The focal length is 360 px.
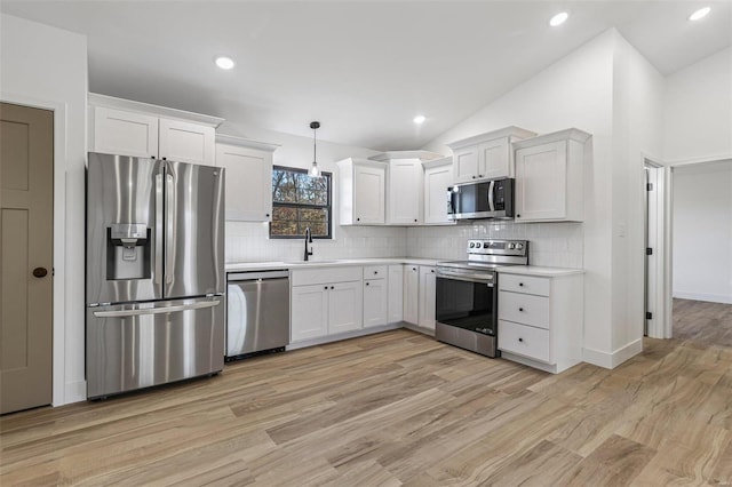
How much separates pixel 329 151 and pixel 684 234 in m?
6.88

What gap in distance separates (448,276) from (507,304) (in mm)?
713

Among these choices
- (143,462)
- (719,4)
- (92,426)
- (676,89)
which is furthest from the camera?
(676,89)

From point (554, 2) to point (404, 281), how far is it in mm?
3185

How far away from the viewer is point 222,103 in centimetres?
374

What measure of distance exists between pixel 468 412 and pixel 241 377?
1.87 metres

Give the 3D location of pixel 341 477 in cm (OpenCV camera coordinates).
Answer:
(-12, 118, 181)

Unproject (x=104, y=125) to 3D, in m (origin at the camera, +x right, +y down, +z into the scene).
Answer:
(-2.10, -0.95, 2.90)

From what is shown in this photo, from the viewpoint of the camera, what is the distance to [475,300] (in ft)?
12.2

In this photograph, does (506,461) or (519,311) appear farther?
(519,311)

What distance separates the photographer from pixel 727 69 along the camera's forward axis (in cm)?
381

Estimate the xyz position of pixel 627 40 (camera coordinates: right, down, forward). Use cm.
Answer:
(257, -200, 355)

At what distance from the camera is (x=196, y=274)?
2.97 m

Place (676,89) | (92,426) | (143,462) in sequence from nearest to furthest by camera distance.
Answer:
(143,462) → (92,426) → (676,89)

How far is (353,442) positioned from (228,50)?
3142mm

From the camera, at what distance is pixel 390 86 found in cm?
388

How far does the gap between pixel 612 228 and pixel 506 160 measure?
116cm

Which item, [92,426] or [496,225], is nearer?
[92,426]

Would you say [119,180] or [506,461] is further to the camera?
[119,180]

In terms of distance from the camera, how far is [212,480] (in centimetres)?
178

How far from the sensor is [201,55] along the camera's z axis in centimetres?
304

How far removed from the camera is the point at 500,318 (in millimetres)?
3531

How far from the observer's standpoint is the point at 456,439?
2.15 meters
